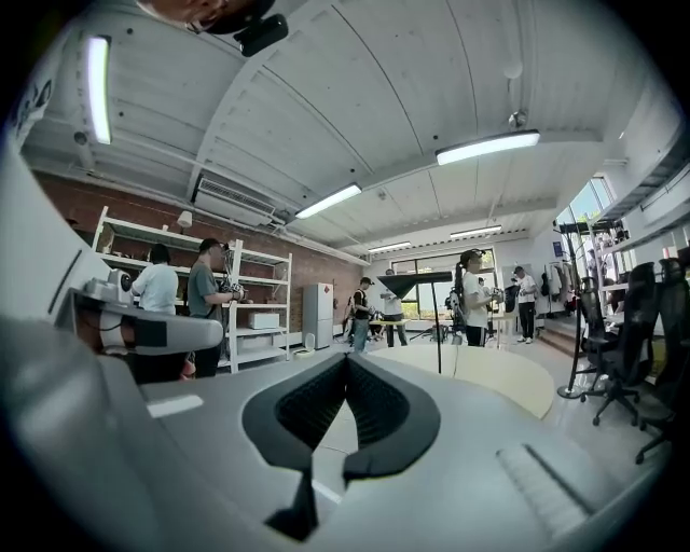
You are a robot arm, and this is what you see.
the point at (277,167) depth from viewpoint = 174.4 centimetres
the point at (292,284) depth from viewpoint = 335.2 centimetres
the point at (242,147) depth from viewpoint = 134.7 centimetres
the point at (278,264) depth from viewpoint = 301.1 centimetres
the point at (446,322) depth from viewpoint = 408.7 centimetres
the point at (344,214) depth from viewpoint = 296.3 centimetres
